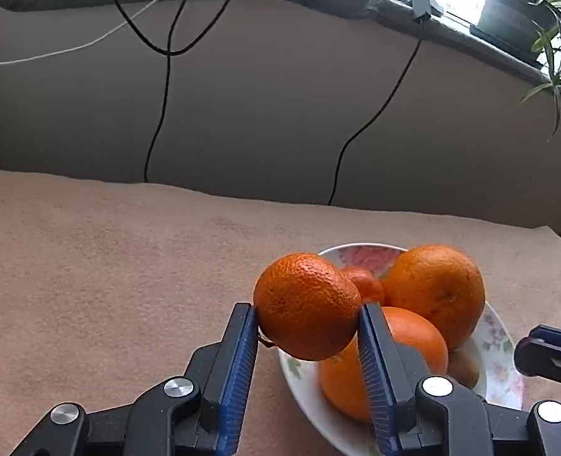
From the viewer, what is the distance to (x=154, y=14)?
333mm

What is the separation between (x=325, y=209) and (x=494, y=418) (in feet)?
0.988

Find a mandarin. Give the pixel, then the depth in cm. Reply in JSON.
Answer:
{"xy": [308, 304], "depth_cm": 11.2}

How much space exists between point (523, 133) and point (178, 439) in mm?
650

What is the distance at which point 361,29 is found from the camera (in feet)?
1.260

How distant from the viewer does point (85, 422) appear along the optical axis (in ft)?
0.226

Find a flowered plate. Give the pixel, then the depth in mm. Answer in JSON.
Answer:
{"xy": [498, 344], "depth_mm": 245}

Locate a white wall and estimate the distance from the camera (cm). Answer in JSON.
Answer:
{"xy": [222, 111], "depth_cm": 41.6}

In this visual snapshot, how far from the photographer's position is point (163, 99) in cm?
39.3

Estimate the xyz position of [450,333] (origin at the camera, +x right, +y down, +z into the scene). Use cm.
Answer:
(10.6, 6.8, 22.2)

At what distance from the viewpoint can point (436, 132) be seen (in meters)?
0.494

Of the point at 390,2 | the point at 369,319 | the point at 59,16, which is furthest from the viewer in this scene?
the point at 390,2

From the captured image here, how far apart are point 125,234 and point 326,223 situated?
6.85 inches

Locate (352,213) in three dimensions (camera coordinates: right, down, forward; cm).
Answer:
(7.0, -1.4, 37.1)

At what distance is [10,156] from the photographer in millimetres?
401

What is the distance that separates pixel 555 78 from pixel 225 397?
51.7cm

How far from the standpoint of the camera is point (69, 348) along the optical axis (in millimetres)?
191

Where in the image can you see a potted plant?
(536, 4)

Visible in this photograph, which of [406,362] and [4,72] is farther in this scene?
[4,72]

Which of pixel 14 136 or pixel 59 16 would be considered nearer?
pixel 59 16

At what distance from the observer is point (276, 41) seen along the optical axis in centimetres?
37.7
